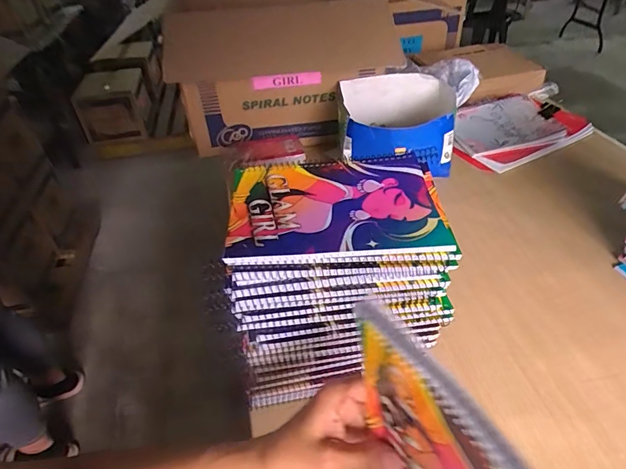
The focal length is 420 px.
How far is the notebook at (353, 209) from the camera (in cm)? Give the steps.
Opposite edges: (229, 218), (440, 202)
Real size ≈ 20.3 cm
Size in pixels = √((440 − 229)² + (218 − 202)²) = 212 px
Depth = focal length × real size ÷ size in pixels = 420 × 20.3 ÷ 212 = 40.2 cm
